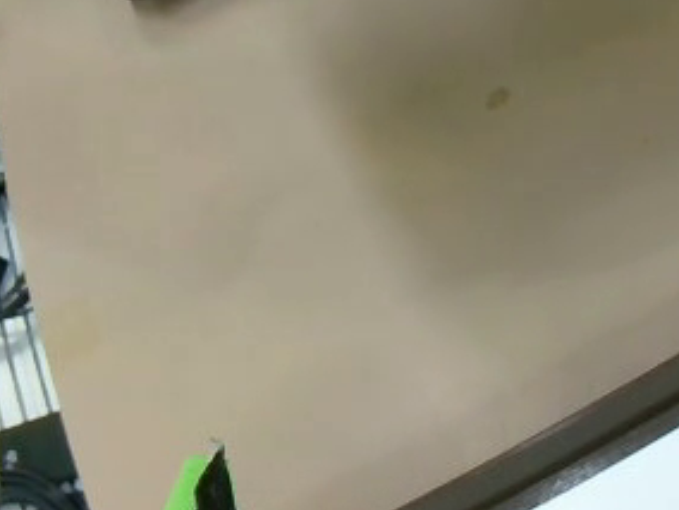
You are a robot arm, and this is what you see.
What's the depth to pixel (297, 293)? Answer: 19.1 inches
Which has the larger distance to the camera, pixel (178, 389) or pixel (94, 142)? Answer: Pixel (94, 142)
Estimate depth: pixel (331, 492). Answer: 17.2 inches
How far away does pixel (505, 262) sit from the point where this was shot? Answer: 17.5 inches
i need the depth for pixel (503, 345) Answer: 17.0 inches
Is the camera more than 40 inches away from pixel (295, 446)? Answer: No
